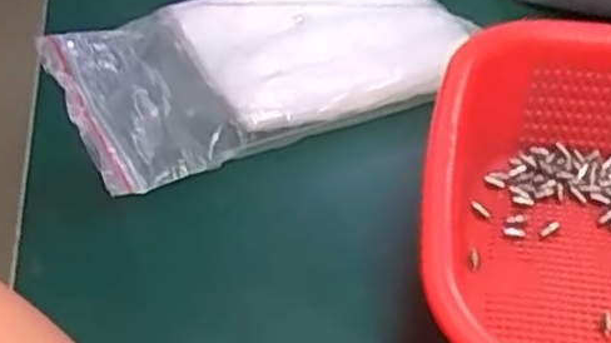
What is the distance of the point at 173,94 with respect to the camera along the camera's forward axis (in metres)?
0.453

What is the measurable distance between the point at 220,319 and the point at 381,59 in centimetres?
16.4

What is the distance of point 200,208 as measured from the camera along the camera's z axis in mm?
407

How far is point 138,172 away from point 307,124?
0.090 metres

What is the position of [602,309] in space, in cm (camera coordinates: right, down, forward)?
(12.1, 5.6, 34.7)

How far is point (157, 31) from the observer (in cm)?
50.1

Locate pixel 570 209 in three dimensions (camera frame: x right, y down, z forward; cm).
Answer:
(12.3, 1.8, 39.1)

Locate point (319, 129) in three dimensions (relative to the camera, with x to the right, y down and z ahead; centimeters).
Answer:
(0.8, -2.2, 43.9)

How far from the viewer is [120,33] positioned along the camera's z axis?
51.1 cm

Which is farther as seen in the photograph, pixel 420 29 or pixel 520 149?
pixel 420 29

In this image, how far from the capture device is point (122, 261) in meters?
0.410

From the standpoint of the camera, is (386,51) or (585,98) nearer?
(585,98)

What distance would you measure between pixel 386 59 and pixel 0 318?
246 millimetres

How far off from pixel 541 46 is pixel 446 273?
153 mm

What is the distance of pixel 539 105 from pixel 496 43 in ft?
0.147

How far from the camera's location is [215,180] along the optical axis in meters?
0.413

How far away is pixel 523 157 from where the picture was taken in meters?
0.416

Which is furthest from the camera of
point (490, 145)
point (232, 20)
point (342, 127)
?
point (232, 20)

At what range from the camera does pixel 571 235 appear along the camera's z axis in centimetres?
37.9

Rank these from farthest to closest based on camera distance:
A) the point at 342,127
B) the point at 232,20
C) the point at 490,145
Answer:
the point at 232,20, the point at 342,127, the point at 490,145

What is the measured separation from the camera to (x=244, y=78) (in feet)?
1.472

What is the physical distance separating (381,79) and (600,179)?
0.122 m
